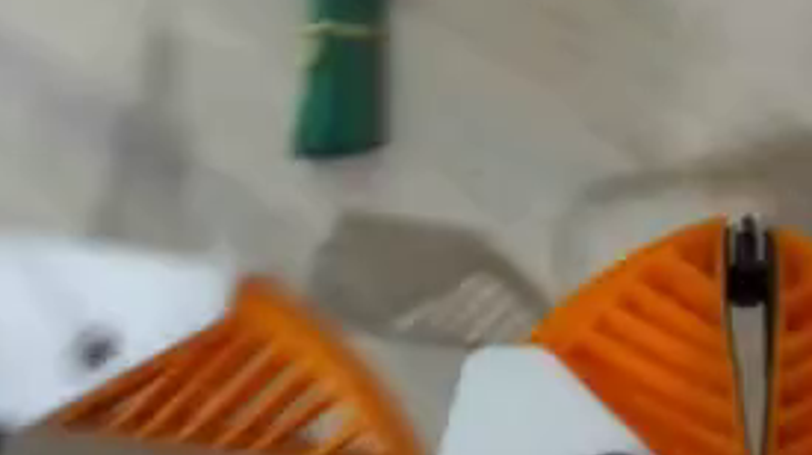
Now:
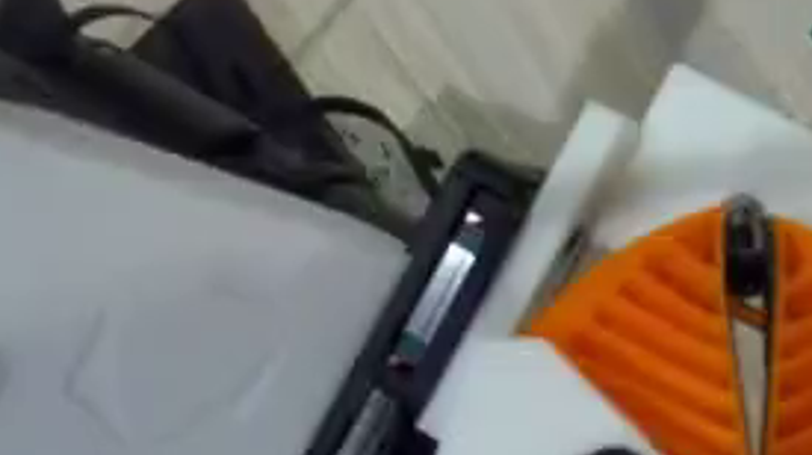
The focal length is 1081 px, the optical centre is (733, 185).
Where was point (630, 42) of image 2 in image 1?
[133, 207]
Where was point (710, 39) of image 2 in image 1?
[206, 185]
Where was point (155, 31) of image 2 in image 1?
out of view
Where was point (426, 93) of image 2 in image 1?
out of view
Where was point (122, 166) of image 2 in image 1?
out of view
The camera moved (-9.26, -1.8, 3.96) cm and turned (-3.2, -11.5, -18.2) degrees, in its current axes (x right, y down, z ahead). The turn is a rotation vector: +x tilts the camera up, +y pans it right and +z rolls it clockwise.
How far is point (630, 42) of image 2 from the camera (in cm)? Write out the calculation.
Match in image 1: (133, 207)
Lens distortion: small
Corrected for the turn = (133, 207) rotated by (3.2, 11.5, 18.2) degrees = (416, 7)
Disparity in x = 416 - 630 = -214 px
Pixels from centre = 416 - 733 = -317 px
Depth = (focal length * move right - pixels from centre * move ahead) / disparity = (1081 * (-9.26) - (-317) * 3.96) / (-214) = (-10010.06 - (-1255.32)) / (-214) = -8754.74 / (-214) = 40.9 cm
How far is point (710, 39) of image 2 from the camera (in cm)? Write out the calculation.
Match in image 1: (206, 185)
Lens distortion: small
Corrected for the turn = (206, 185) rotated by (3.2, 11.5, 18.2) degrees = (482, 6)
Disparity in x = 482 - 710 = -228 px
Pixels from centre = 482 - 733 = -251 px
Depth = (focal length * move right - pixels from centre * move ahead) / disparity = (1081 * (-9.26) - (-251) * 3.96) / (-228) = (-10010.06 - (-993.96)) / (-228) = -9016.1 / (-228) = 39.5 cm
